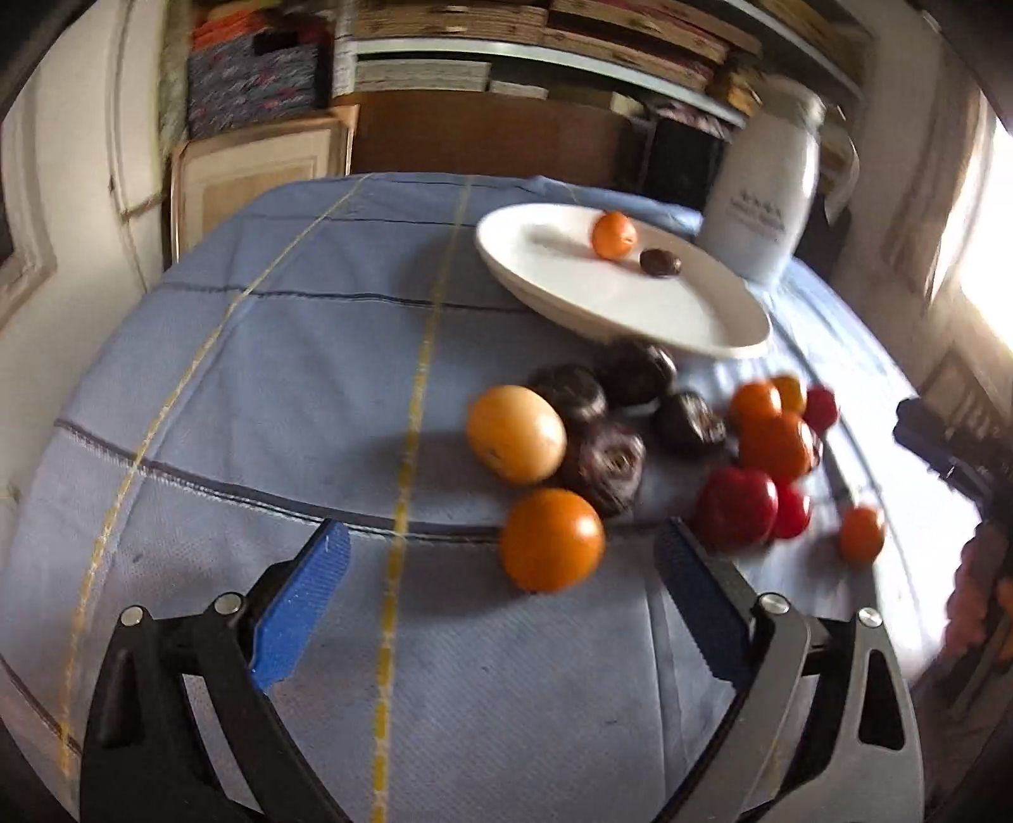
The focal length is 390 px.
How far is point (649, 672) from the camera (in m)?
0.120
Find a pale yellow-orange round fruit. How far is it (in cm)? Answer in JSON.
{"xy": [515, 432], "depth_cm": 14.7}
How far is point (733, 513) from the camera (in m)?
0.137
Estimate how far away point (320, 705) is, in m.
0.097
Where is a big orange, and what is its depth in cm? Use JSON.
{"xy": [554, 535], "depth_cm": 12.1}
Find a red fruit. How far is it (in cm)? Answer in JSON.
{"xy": [792, 518], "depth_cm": 14.8}
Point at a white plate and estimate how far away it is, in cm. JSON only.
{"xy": [536, 247], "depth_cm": 33.0}
